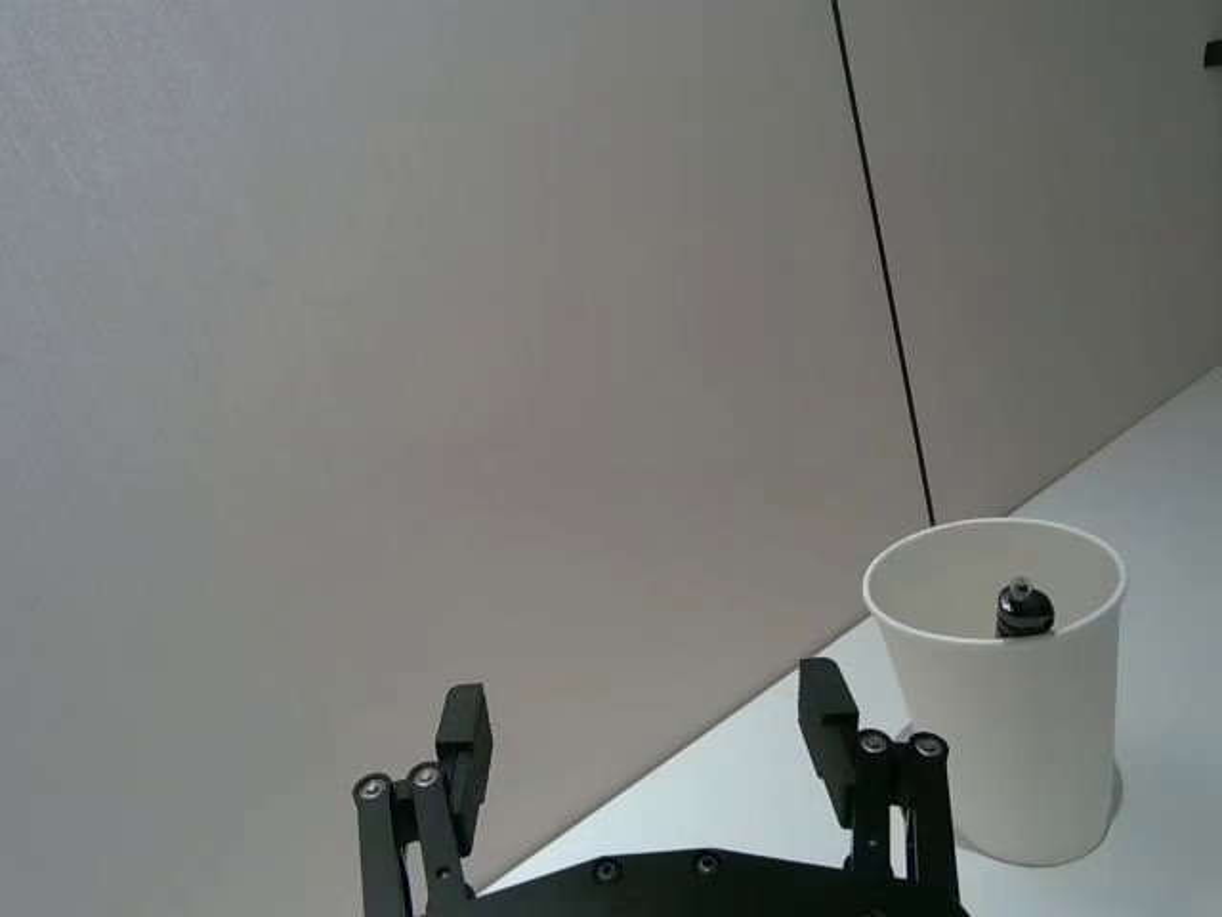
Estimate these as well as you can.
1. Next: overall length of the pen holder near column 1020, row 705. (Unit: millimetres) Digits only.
132
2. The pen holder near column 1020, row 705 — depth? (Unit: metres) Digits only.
0.25
